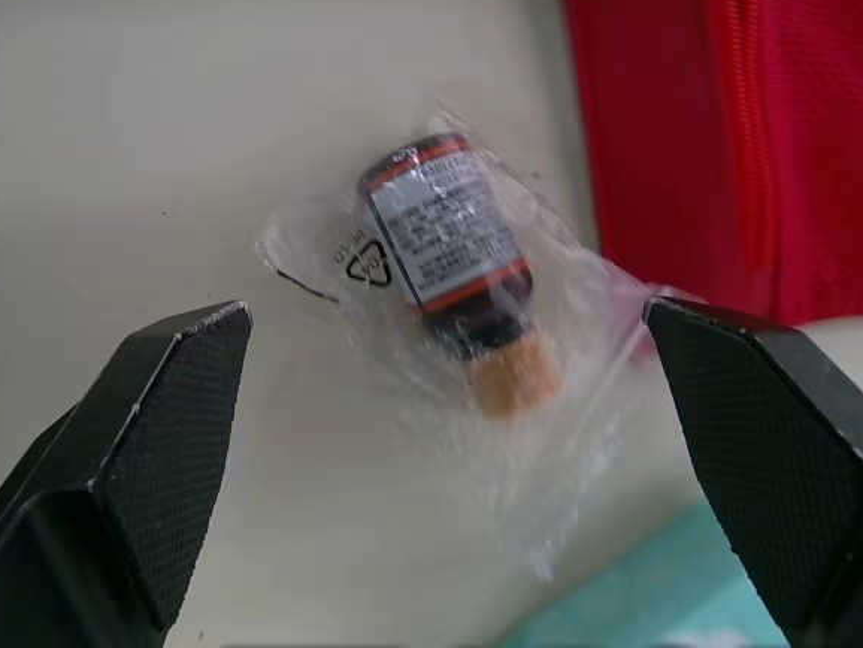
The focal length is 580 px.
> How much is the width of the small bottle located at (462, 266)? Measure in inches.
1.1 in
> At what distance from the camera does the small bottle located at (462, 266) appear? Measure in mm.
126 mm
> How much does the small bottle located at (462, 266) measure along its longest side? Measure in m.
0.067 m
